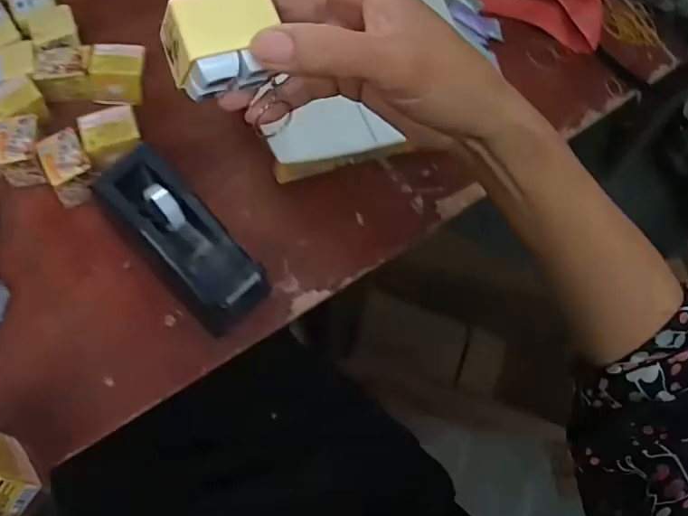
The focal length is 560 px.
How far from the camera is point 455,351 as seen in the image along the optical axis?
3.685 feet

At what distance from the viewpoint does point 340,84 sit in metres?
0.288

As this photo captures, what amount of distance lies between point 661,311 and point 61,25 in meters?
0.539

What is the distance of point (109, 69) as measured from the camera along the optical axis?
0.440 m

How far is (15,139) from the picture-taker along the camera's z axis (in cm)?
39.2

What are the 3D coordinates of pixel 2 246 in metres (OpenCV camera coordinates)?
(-0.292, -0.018, 0.416)

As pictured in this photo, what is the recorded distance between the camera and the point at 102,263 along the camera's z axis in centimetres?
42.6

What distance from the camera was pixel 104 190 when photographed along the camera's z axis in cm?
38.6

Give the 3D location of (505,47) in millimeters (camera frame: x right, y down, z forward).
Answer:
(202, -249, 607)

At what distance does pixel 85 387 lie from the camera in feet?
1.302

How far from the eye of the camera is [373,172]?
515 millimetres

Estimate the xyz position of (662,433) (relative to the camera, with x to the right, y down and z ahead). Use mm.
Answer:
(203, 94, 289)

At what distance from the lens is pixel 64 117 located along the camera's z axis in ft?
1.512
